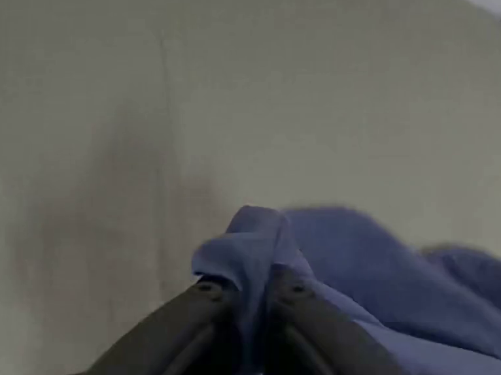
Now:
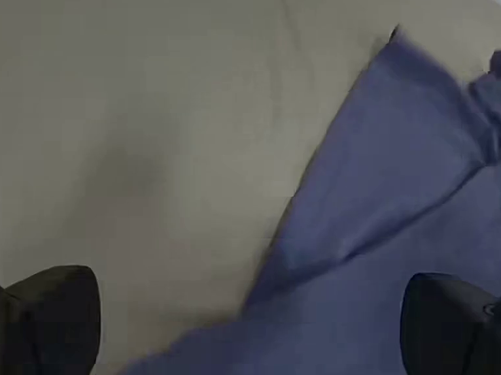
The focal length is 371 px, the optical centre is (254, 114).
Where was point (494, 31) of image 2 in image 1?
[483, 59]
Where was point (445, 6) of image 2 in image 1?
[421, 46]
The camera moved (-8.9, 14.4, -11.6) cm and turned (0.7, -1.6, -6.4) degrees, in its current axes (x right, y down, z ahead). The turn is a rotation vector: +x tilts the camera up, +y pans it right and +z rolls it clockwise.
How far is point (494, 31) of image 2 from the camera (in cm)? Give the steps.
Same point in image 1: (483, 59)
Lens distortion: too large to triangulate
Depth by eye ≈ 72.8 cm
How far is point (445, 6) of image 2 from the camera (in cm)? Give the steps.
Same point in image 1: (421, 46)
Lens distortion: too large to triangulate
Depth by eye ≈ 65.5 cm
